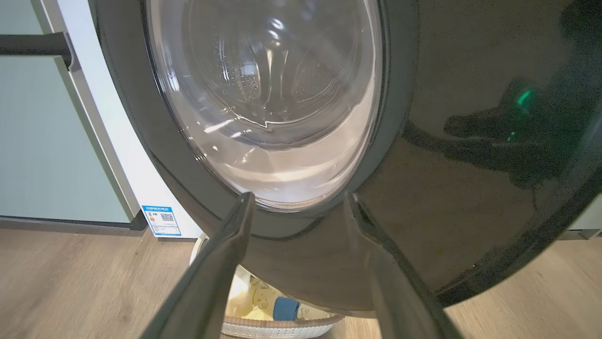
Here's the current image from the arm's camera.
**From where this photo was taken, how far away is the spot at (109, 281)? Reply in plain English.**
52.7 cm.

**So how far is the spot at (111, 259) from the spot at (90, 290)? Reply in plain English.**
Roughly 8.1 cm in a straight line.

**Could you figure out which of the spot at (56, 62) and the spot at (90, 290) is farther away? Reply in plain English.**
The spot at (90, 290), by depth.

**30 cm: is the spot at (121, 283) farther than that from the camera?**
yes

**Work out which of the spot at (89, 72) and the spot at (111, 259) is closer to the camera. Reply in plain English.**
The spot at (89, 72) is the nearer one.

